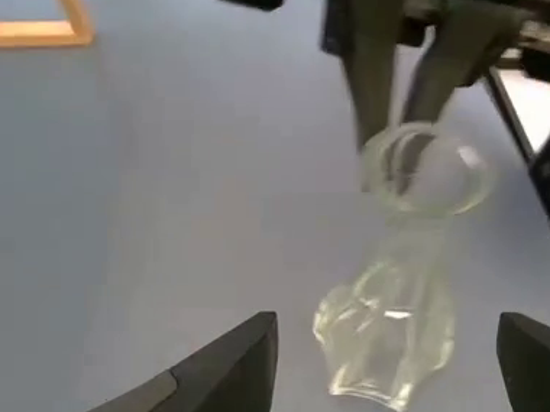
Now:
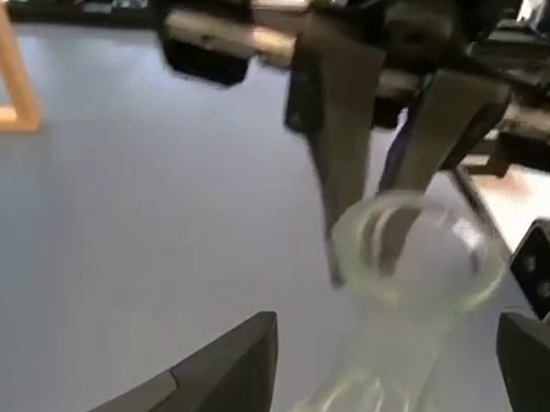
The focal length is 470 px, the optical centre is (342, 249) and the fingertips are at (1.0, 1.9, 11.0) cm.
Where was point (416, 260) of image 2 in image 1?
[427, 177]
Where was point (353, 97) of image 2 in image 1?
[379, 29]
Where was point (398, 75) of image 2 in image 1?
out of view
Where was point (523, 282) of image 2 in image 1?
[539, 185]
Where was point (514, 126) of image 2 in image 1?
[534, 41]
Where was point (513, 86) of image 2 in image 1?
[528, 8]
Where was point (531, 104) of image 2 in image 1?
[549, 21]
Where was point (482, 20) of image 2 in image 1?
out of view
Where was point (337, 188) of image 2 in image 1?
[366, 111]
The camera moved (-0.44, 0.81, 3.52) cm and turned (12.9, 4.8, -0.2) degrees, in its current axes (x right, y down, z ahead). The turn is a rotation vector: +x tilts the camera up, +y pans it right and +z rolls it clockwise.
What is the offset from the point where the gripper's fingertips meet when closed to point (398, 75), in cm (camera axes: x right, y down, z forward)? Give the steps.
Same point in image 1: out of view, so can't triangulate
Estimated depth: about 17.2 cm
Right of the camera = (x - centre x) * depth / focal length = (398 - 342) * 17.2 / 470 = 2.0 cm
Down from the camera = (y - centre y) * depth / focal length = (75 - 249) * 17.2 / 470 = -6.4 cm
Offset = (right, down, depth) - fingertips = (2.0, -6.4, 17.2) - (1.0, 1.9, 11.0) = (1.0, -8.3, 6.2) cm
Between the fingers? no
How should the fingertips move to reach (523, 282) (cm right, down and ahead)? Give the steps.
Same point in image 1: (539, 185)
Lens distortion: small
Without the rotation = (539, 185) rotated by (-12.9, -4.8, 0.2) degrees = (493, 292)
Parallax in x = 493 - 523 = -30 px
Pixels from centre = 493 - 342 = 151 px
Depth = (focal length * move right - pixels from centre * move ahead) / parallax = (470 * (-0.44) - 151 * 3.52) / (-30) = (-206.8 - 531.52) / (-30) = -738.32 / (-30) = 24.6 cm
Right of the camera = (x - centre x) * depth / focal length = (523 - 342) * 24.6 / 470 = 9.5 cm
Down from the camera = (y - centre y) * depth / focal length = (282 - 249) * 24.6 / 470 = 1.7 cm
Offset = (right, down, depth) - fingertips = (9.5, 1.7, 24.6) - (1.0, 1.9, 11.0) = (8.5, -0.2, 13.6) cm
Between the fingers? no
